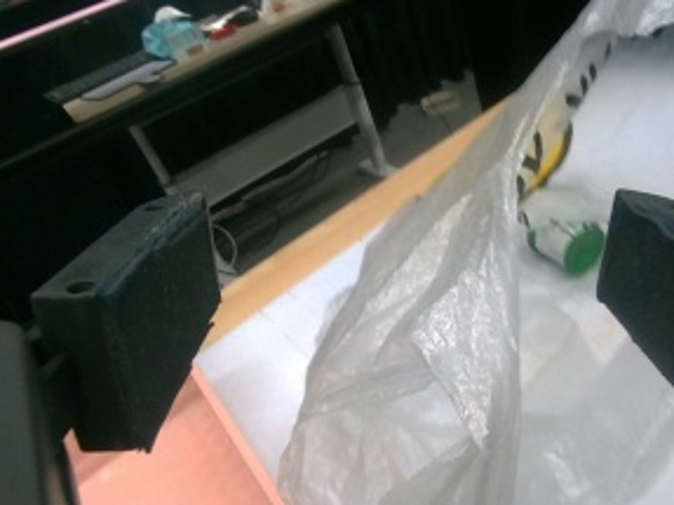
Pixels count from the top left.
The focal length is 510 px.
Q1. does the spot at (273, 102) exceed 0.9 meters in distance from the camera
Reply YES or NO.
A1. YES

